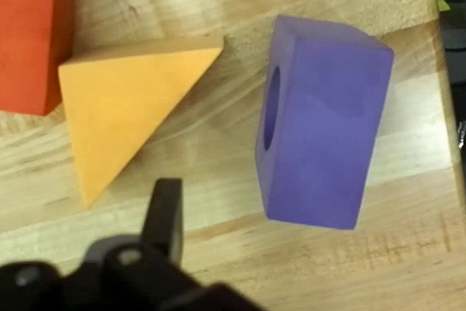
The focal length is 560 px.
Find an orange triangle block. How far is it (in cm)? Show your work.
Pixel: (127, 81)
Opposite edges: (78, 56), (158, 124)
Apparent span = √((158 − 78)² + (124 − 56)²) = 105 px
Real span ≈ 4.7 cm
Distance from the camera = focal length × real span ÷ apparent span = 560 × 4.7 ÷ 105 = 25.1 cm
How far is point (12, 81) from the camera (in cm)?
24.7
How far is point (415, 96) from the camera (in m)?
0.29
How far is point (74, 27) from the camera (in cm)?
27.6
